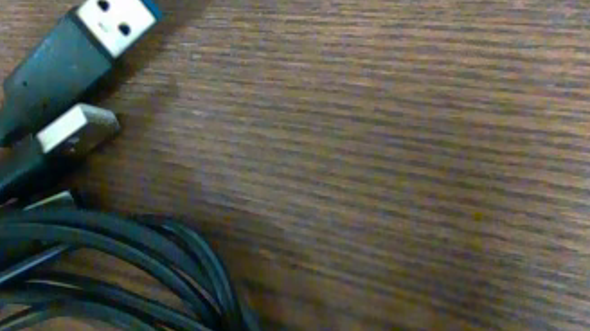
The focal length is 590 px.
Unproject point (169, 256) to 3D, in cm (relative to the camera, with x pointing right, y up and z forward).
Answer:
(-2.3, -1.7, 10.5)

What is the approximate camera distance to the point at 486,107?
0.100 m

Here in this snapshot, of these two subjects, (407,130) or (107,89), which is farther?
(107,89)

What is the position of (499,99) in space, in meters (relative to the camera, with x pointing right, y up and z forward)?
(0.031, 0.010, 0.099)

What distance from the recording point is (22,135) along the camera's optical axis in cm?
12.3

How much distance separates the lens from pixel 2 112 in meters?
0.123

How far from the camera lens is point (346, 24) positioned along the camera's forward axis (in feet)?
0.353

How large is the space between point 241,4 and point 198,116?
23 millimetres

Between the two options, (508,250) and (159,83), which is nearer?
(508,250)

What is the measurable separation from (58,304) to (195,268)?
3.2 centimetres

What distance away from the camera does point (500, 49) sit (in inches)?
3.92

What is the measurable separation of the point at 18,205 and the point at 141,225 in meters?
0.038

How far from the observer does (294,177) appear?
109mm

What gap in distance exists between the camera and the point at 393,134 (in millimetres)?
104

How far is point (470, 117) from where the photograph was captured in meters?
0.100

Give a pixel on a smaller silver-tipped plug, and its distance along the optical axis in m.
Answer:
(76, 134), 0.114 m

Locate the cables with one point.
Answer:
(98, 232)
